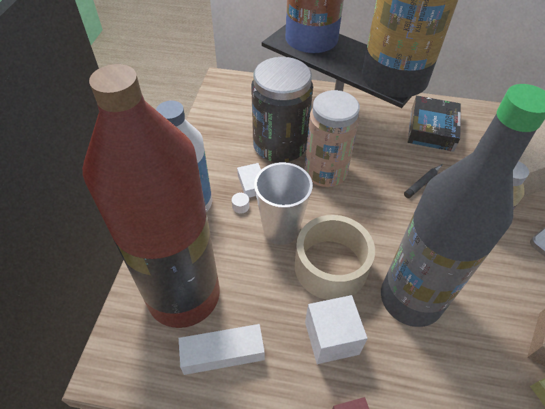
**Question:** How far from the camera would you say the bottle at [151, 200] is? Roughly is fine.
**Answer:** 33 centimeters.

**Question:** Find the depth of the box at [434, 123]. Roughly is fine.
**Answer:** 68 centimeters.

**Question:** Is the block at [248, 178] more distant from the camera than 30 centimeters? Write 1 for yes and 0 for no.
**Answer:** 1

**Question:** please estimate depth for the marker at [422, 182]
Roughly is fine.
**Answer:** 63 centimeters.

